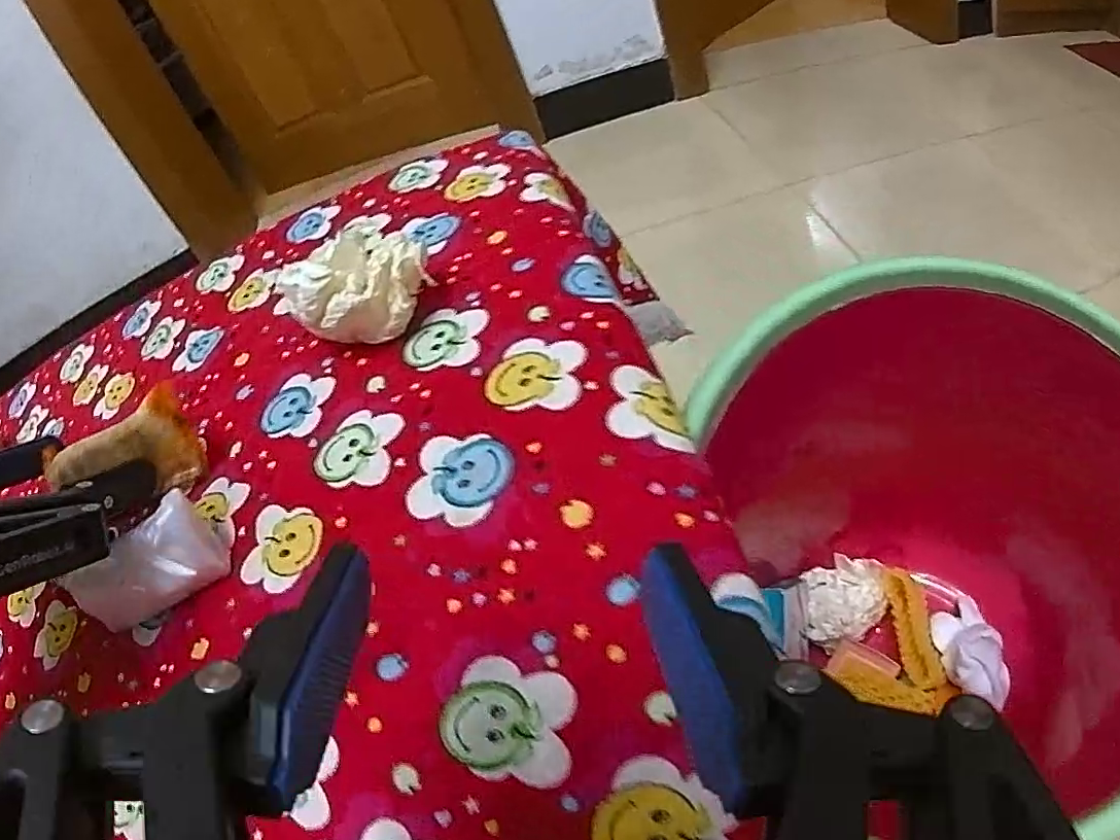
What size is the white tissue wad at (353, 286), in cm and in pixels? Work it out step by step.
Real size ≈ 6.1 cm
Edge pixels: (276, 283), (419, 289)
Apparent size = √((419 − 276)² + (289 − 283)²) = 143 px
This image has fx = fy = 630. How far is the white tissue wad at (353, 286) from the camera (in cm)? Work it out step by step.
Distance = focal length × real size ÷ apparent size = 630 × 6.1 ÷ 143 = 26.9 cm
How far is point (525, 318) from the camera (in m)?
0.258
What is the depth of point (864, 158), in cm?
109.3
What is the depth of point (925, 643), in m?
0.308
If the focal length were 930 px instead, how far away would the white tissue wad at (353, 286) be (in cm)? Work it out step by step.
Distance = focal length × real size ÷ apparent size = 930 × 6.1 ÷ 143 = 39.7 cm
